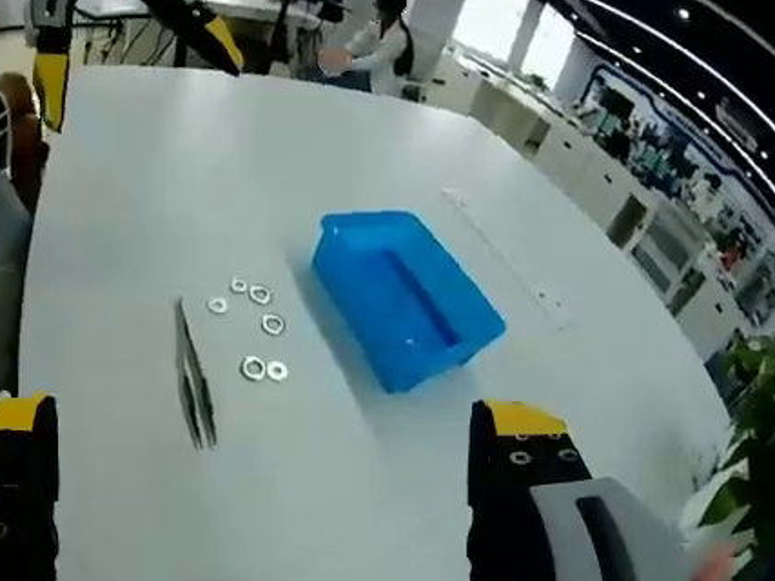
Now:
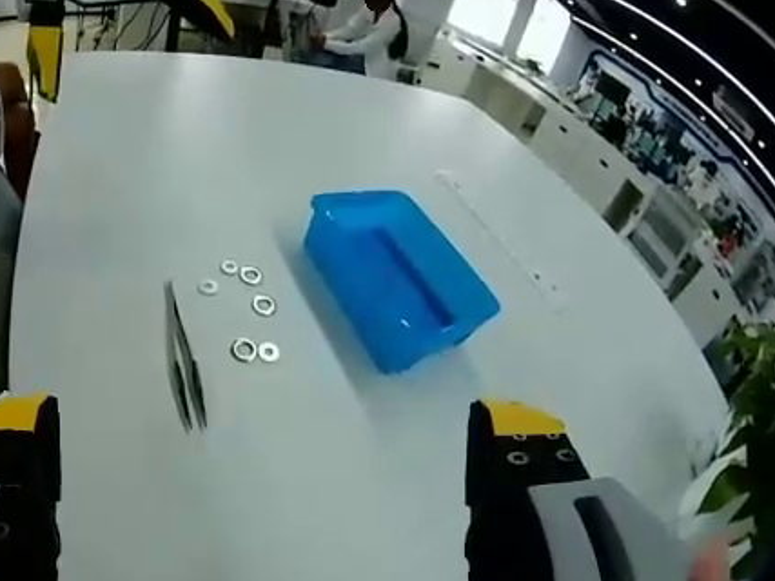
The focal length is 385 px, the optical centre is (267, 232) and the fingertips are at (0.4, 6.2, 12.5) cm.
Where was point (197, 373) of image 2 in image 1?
[206, 391]
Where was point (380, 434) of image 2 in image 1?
[384, 452]
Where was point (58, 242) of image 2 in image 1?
[68, 256]
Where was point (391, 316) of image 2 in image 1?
[398, 336]
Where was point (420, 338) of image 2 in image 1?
[426, 358]
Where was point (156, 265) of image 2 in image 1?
[165, 283]
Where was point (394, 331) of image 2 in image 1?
[401, 350]
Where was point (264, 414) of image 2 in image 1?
[272, 432]
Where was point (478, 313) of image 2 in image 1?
[484, 333]
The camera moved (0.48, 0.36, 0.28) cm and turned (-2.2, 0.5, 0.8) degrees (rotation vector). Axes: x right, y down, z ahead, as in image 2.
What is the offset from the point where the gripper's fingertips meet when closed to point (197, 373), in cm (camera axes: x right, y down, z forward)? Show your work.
Match in image 1: (206, 391)
Lens distortion: small
Corrected for the turn = (206, 391) rotated by (2.2, -0.5, -0.8) degrees = (206, 375)
Shift in x = 206 - 197 = 9 px, too small to triangulate
Depth by eye ≈ 24.9 cm
Right of the camera ≈ -4.9 cm
Down from the camera ≈ 9.7 cm
Offset = (right, down, depth) - fingertips = (-4.9, 9.7, 24.9) - (0.4, 6.2, 12.5) = (-5.3, 3.5, 12.4) cm
Between the fingers? no
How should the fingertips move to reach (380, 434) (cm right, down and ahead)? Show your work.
Match in image 1: (384, 452)
Lens distortion: too large to triangulate
Depth by eye ≈ 23.9 cm
Right of the camera ≈ 8.0 cm
Down from the camera ≈ 14.5 cm
Offset = (right, down, depth) - fingertips = (8.0, 14.5, 23.9) - (0.4, 6.2, 12.5) = (7.6, 8.3, 11.4) cm
Between the fingers? no
